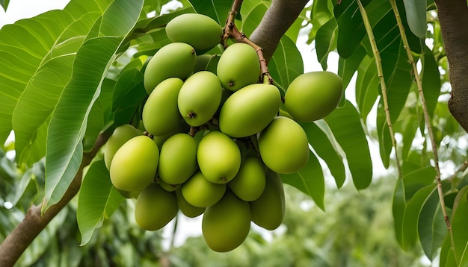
- Need depth of the mango fruit at (226, 223) from the camera.
[A] 1.23 m
[B] 3.47 m
[C] 2.06 m
[D] 5.84 m
- A
- I need the depth offset of the green leaf at (352, 143) relative to the green mango at (249, 110), please.
[A] 0.40 m
[B] 0.10 m
[C] 0.25 m
[D] 0.16 m
- A
- How far back from the lens is the bunch of green mangoes?
[A] 1.20 m
[B] 2.18 m
- A
